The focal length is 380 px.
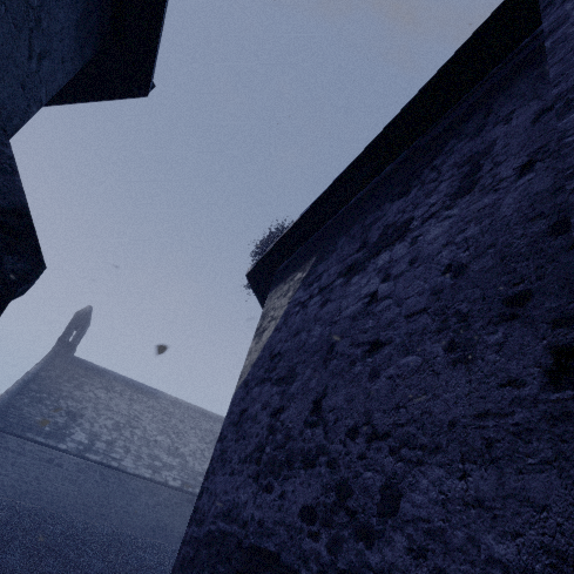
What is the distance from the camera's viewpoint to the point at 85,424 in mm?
22757

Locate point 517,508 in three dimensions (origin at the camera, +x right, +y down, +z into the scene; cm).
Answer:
(120, 116, 194)

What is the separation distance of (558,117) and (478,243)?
3.99 ft

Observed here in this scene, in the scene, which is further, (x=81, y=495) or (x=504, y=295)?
(x=81, y=495)

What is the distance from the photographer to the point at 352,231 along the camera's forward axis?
5528 millimetres

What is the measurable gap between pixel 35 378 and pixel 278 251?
2418 cm

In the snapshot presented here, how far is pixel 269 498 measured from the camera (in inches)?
155

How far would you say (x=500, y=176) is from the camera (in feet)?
10.7

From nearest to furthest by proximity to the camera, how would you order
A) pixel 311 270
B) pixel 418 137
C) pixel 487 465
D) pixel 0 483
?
pixel 487 465 → pixel 418 137 → pixel 311 270 → pixel 0 483

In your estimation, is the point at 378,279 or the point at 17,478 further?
the point at 17,478

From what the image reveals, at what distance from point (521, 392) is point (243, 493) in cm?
357

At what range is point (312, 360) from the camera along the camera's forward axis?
182 inches

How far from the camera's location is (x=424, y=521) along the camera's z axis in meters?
2.33

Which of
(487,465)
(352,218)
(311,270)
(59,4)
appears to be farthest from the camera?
(311,270)

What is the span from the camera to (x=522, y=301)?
251 cm

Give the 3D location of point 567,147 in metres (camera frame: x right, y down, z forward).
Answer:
(1.34, -0.66, 1.87)

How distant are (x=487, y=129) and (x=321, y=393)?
3119 mm

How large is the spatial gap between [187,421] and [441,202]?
94.4 feet

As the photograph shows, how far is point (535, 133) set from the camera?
10.4ft

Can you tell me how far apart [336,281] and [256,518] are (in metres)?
3.04

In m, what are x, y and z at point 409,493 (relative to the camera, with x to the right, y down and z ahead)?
(0.83, 1.41, 2.52)

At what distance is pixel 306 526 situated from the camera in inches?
127

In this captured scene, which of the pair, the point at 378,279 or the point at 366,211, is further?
the point at 366,211
